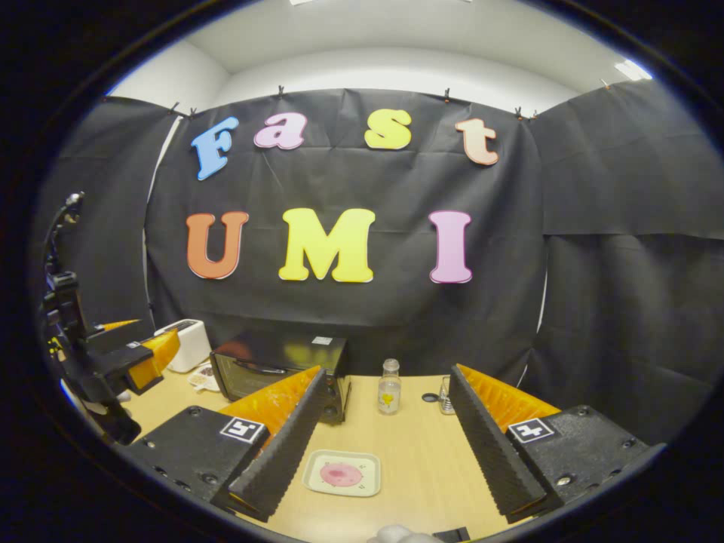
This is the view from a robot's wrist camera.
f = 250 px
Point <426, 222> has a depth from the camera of 876mm.
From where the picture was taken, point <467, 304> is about 852mm away.
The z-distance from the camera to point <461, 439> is 415mm.
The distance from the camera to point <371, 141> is 911mm.
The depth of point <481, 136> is 875mm.
